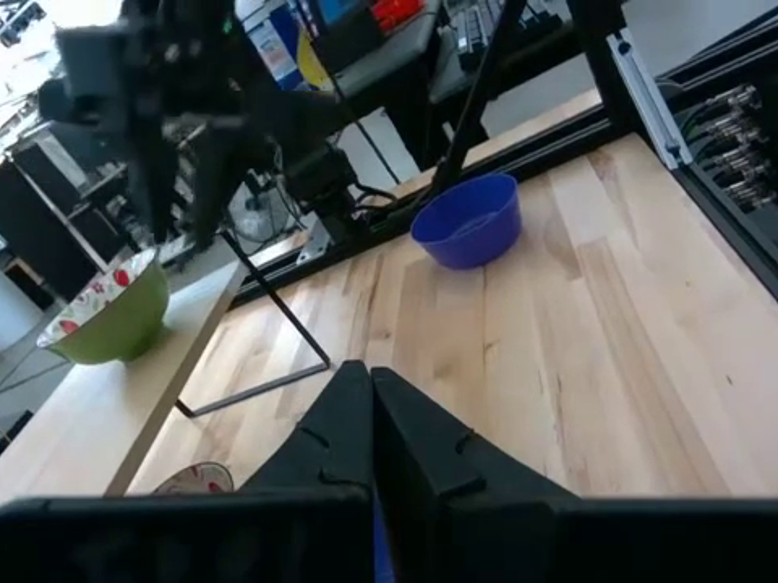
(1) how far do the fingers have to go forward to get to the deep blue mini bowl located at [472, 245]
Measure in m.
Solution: About 0.399 metres, forward only.
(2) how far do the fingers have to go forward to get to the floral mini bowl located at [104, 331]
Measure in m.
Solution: About 0.264 metres, forward only.
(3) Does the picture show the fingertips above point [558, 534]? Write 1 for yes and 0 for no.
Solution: 1.
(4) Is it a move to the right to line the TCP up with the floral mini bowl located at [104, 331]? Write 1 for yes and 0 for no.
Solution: 0
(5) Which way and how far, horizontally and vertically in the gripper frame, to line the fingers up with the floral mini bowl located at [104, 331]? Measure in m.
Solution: In the gripper's frame, pointing the fingers straight at the floral mini bowl located at [104, 331] calls for a shift of 0.178 metres to the left and 0.103 metres down.
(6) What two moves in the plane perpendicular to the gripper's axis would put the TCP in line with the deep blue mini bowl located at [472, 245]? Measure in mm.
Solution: It's 129 millimetres to the right and 72 millimetres down.
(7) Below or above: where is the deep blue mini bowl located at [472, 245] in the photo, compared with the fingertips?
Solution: The deep blue mini bowl located at [472, 245] appears above the fingertips in the photo.
